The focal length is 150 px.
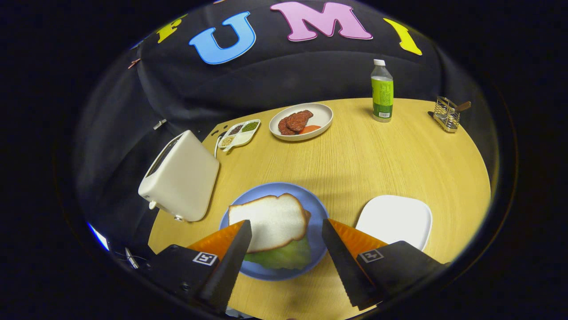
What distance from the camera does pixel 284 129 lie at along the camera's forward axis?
426 millimetres

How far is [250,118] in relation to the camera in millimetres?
610

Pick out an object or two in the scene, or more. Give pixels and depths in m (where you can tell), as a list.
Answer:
- leafy greens (284, 257): 0.176 m
- white toaster (182, 178): 0.246 m
- white oval dish (321, 116): 0.437 m
- blue plate (317, 213): 0.221 m
- bottle (382, 91): 0.259 m
- small wire rack (446, 114)

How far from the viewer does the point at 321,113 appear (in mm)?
446

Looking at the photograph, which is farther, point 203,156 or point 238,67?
point 238,67

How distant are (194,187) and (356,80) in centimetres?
68.4

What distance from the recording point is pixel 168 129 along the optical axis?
700mm

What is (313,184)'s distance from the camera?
0.282 metres

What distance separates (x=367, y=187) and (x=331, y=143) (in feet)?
0.519

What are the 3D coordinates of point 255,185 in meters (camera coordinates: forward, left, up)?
(0.326, 0.073, -0.051)

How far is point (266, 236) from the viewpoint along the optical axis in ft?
0.646

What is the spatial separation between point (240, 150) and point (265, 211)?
0.929 feet

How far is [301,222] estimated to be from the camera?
20.4 cm

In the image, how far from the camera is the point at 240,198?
0.876 ft

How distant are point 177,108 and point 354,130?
3.170 feet

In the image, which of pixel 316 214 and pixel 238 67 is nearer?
pixel 316 214

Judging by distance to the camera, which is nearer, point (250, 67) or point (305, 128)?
point (305, 128)

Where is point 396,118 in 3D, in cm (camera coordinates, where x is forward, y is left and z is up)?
(33.2, -33.4, 16.5)
